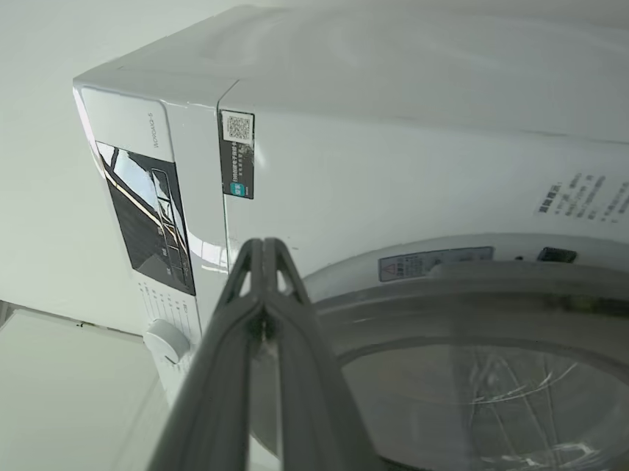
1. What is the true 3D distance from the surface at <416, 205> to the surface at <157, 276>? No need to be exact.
0.26 m.
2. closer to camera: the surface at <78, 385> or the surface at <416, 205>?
The surface at <416, 205>.
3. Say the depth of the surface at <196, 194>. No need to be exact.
0.28 m.
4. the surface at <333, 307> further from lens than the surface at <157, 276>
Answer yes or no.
No.
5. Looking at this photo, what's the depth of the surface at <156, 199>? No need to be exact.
0.30 m.
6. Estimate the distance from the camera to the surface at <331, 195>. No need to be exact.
0.26 m.
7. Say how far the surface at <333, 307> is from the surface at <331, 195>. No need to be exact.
0.08 m.
